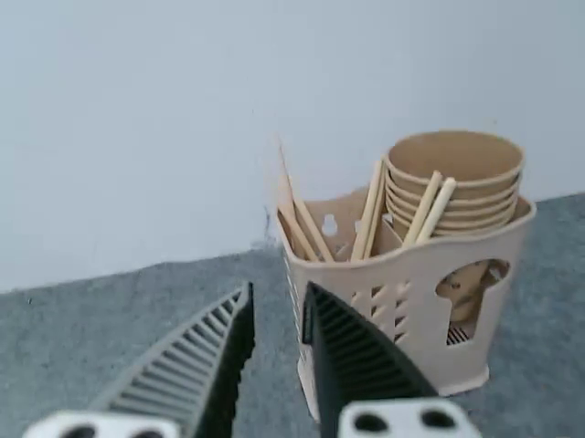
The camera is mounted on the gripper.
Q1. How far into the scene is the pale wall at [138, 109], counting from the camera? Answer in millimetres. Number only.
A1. 418

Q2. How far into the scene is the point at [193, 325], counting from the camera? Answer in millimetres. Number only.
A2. 104

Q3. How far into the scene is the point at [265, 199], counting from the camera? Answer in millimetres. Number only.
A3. 494

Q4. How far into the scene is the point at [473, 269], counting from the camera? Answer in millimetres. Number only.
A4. 258

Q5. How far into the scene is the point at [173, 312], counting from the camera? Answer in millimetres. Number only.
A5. 440

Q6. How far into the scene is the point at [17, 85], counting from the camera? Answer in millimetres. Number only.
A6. 388

